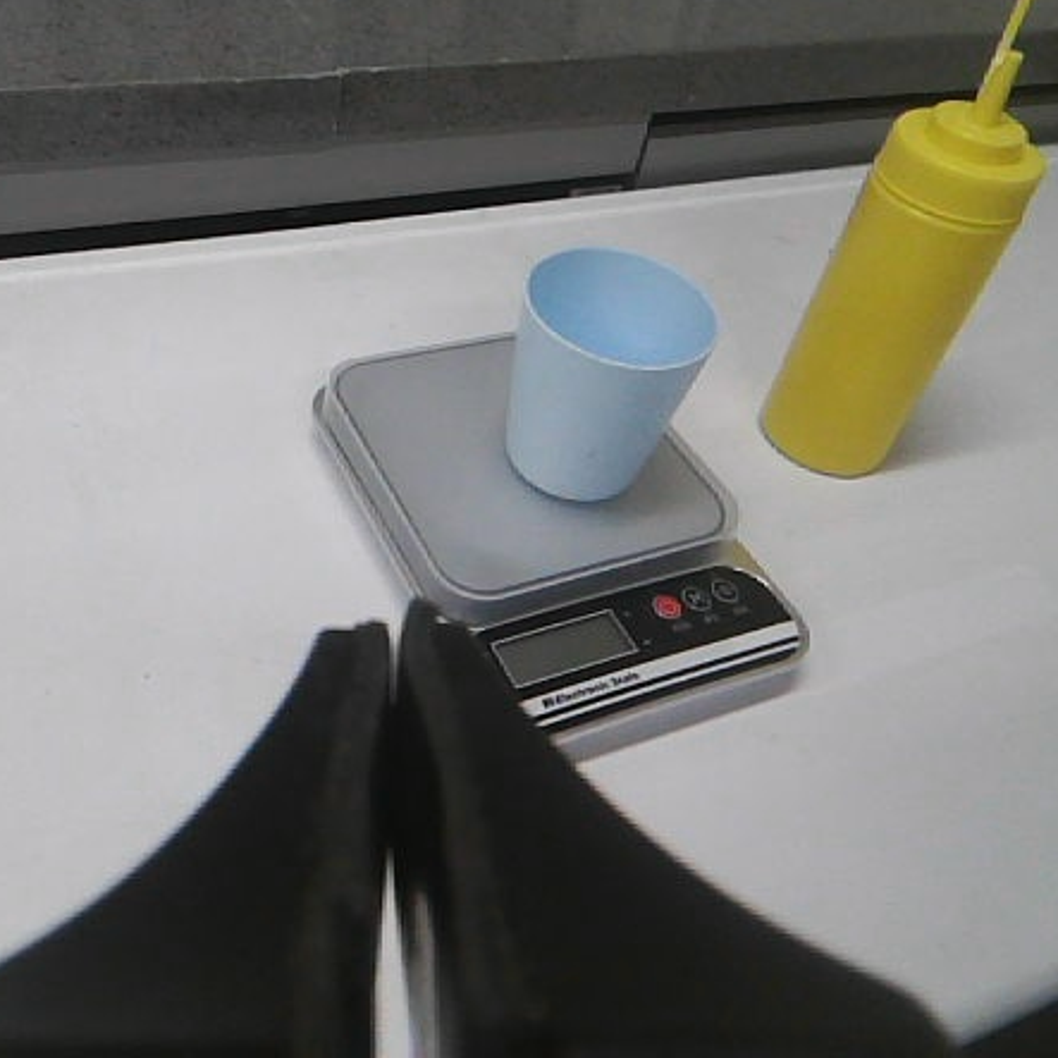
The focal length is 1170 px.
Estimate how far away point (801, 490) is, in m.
0.560
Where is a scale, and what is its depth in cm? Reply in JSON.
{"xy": [562, 512], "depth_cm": 47.7}
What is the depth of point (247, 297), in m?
0.615
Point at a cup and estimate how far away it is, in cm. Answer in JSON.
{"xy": [603, 373], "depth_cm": 42.0}
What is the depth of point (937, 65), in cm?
77.7
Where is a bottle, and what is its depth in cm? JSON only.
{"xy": [892, 292], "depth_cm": 50.5}
